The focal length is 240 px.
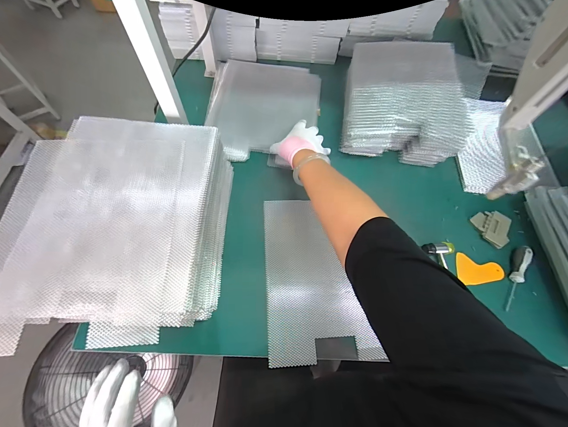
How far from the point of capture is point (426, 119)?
54.5 cm

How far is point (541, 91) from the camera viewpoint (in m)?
0.21

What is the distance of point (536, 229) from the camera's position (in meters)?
0.57

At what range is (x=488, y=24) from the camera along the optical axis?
2.646ft

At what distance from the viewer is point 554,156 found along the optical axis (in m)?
0.76

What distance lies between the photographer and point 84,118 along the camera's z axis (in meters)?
0.46

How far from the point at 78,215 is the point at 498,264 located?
819 mm

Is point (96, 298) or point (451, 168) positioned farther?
point (451, 168)

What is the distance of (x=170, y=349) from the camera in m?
0.44

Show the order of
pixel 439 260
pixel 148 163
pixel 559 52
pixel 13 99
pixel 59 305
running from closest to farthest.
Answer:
1. pixel 559 52
2. pixel 59 305
3. pixel 148 163
4. pixel 439 260
5. pixel 13 99

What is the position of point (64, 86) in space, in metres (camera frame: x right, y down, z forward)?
(-1.470, -0.849, 1.635)

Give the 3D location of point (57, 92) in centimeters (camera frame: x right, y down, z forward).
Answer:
(-149.3, -79.8, 161.4)

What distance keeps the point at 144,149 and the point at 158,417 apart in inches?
15.46

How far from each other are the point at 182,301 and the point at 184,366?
2.438 ft

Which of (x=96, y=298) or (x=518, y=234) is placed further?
(x=518, y=234)

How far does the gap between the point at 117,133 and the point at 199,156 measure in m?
0.16

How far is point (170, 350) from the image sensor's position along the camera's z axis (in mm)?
438

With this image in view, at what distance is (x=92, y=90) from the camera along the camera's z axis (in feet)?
5.94

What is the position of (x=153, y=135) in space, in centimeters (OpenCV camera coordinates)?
(-24.1, -14.4, 45.2)

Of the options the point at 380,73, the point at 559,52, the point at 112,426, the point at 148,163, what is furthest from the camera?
the point at 380,73

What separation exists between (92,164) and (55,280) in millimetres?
194

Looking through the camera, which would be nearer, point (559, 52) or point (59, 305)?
point (559, 52)

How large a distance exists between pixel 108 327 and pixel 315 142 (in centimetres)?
49.9
